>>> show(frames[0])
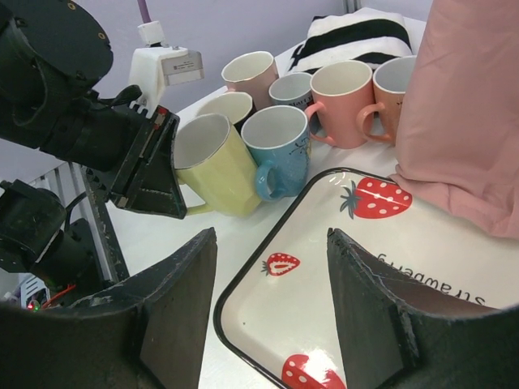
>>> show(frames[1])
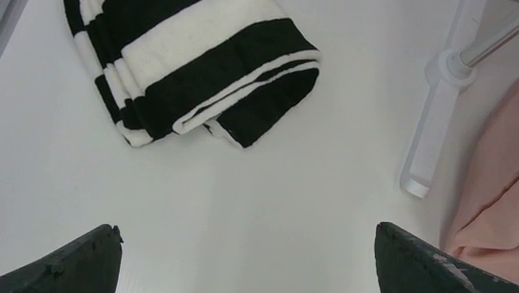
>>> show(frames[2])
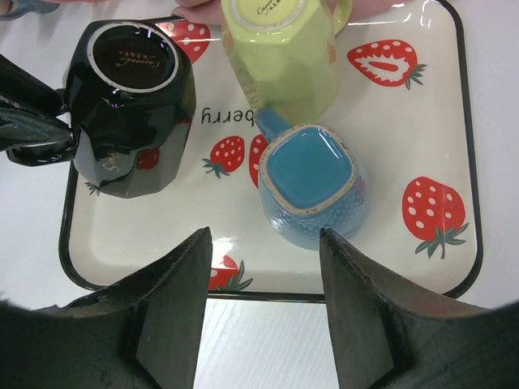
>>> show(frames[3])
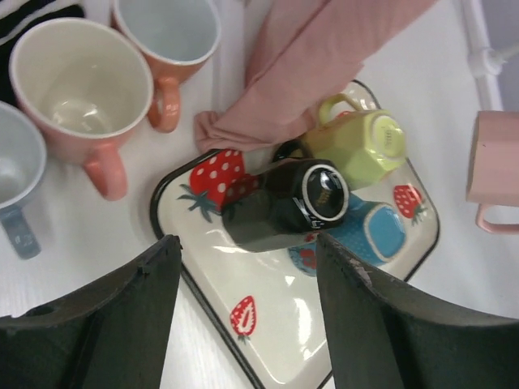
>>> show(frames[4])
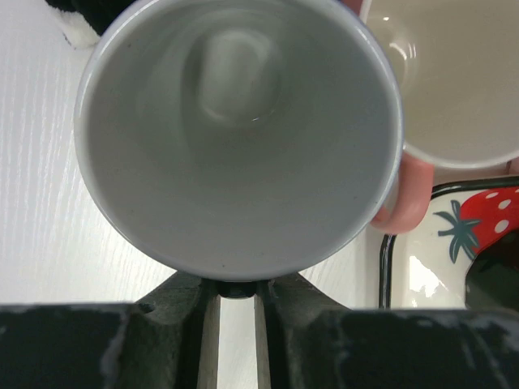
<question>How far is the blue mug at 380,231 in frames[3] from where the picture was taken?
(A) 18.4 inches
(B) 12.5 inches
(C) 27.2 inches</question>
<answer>(B)</answer>
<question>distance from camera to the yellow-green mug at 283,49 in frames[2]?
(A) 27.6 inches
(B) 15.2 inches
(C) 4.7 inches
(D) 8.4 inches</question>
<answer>(D)</answer>
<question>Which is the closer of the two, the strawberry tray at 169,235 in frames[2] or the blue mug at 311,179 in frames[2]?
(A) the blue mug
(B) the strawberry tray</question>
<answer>(A)</answer>
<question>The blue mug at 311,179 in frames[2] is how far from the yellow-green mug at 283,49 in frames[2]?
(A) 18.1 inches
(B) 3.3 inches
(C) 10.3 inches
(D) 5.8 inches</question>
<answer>(B)</answer>
